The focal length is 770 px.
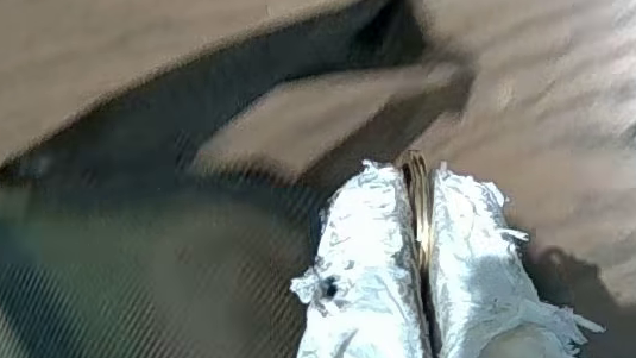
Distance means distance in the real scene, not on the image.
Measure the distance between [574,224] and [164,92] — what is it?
18.5cm

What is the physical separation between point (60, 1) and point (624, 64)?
0.263m

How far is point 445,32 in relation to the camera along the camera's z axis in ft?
0.952

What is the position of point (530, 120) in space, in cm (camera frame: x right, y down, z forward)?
(7.6, -2.1, 27.4)

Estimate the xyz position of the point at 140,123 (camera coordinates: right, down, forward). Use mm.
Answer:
(-79, -24, 348)

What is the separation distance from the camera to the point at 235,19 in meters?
0.334

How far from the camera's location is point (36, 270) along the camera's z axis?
151mm

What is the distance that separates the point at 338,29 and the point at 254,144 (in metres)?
0.061

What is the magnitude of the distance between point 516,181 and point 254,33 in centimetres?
12.7

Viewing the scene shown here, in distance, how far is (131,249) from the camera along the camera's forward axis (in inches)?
5.91

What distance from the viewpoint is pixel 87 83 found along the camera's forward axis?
373 mm

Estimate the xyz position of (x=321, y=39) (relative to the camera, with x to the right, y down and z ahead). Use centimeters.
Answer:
(0.2, -5.4, 30.6)

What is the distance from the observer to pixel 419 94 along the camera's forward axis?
29.5 centimetres

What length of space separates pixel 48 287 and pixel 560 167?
0.604ft

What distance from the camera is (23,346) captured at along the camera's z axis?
0.492 feet

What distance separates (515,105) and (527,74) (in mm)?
12

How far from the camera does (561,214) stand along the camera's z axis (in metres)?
0.268

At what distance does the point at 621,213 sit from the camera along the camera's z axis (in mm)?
258
